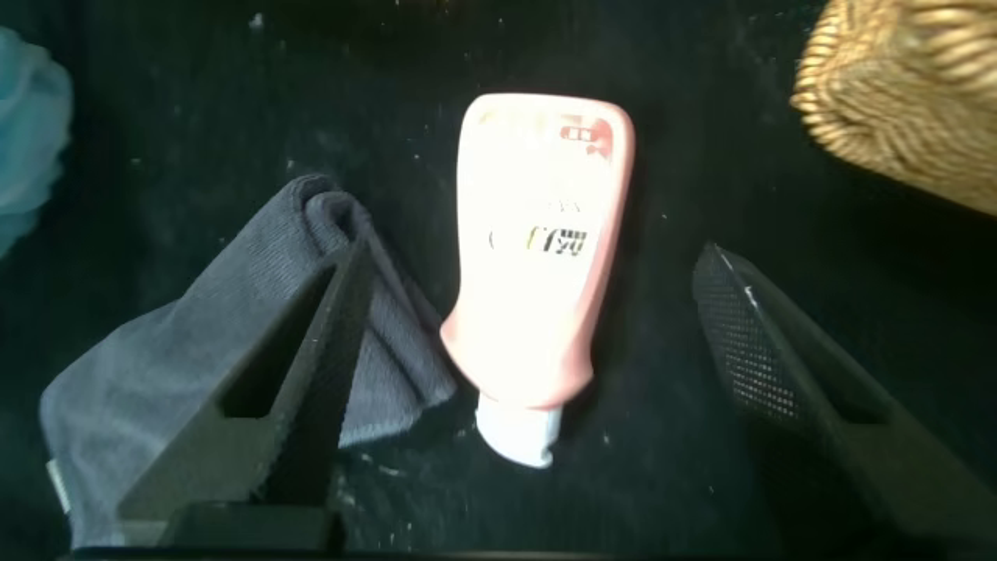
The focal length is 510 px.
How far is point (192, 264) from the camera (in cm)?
21.5
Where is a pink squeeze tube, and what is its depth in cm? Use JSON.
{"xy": [536, 304], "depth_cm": 15.4}
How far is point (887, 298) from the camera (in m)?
0.153
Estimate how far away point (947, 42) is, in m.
0.090
